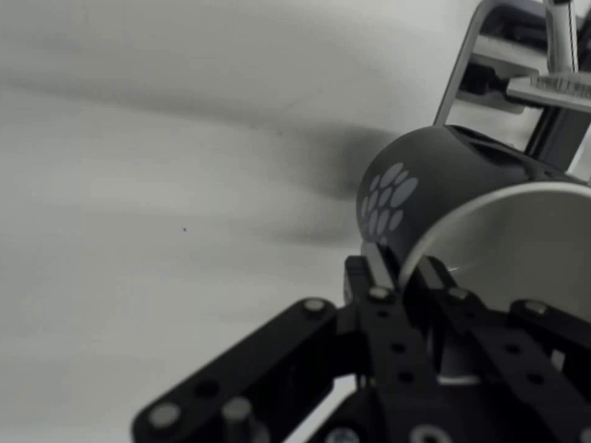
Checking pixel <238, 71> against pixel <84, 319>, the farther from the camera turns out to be pixel <84, 319>.
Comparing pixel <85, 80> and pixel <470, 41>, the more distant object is pixel <470, 41>.
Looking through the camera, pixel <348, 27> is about 24.2 centimeters away.
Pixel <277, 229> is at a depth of 28.5 centimeters.
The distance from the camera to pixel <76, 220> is 24.9 centimeters.
